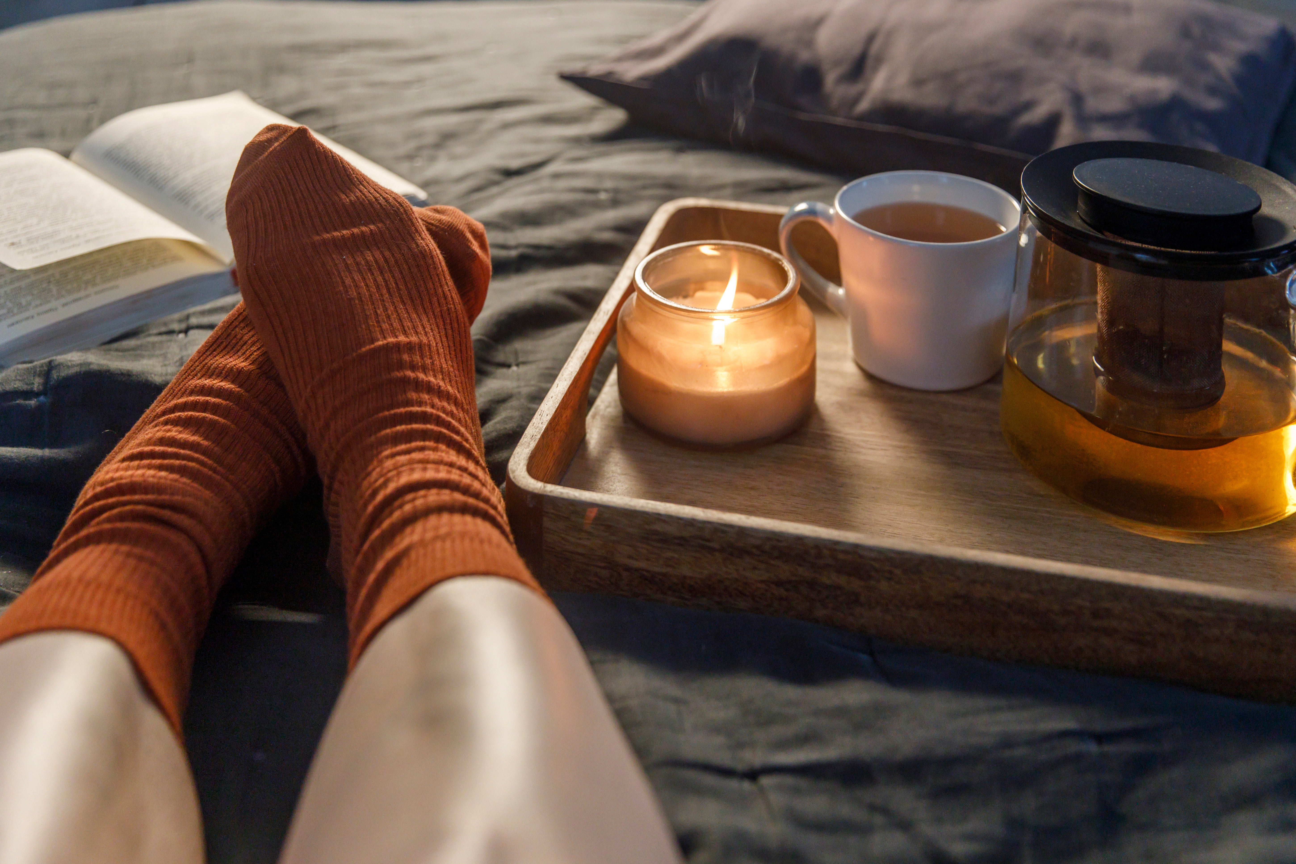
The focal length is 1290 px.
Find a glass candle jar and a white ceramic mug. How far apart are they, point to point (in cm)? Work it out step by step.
Glass candle jar: pixel (716, 345), depth: about 62.0 cm
White ceramic mug: pixel (916, 280), depth: about 66.0 cm
Gap across the image: about 11.1 cm
Depth gap = 66.0 - 62.0 = 4.0 cm
Total distance = sqrt(gap across the image^2 + depth gap^2) = sqrt(11.1^2 + 4.0^2) = 11.8 cm
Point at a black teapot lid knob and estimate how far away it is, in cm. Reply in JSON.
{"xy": [1165, 203], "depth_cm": 51.8}
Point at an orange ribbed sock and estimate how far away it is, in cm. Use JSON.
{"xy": [373, 367], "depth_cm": 57.4}
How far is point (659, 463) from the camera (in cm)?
64.0
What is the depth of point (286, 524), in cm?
61.8
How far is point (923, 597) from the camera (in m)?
0.53
